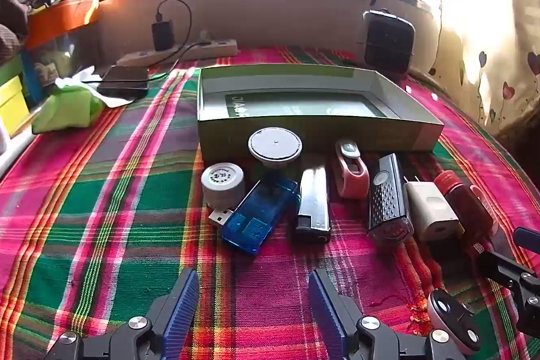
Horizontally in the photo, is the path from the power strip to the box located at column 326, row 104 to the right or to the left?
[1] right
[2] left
1
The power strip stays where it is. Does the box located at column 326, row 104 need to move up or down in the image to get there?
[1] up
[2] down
1
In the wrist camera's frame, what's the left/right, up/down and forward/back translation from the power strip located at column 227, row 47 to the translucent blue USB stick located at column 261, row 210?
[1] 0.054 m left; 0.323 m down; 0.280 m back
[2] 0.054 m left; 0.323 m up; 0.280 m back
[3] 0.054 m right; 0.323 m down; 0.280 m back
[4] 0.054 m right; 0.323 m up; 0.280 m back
3
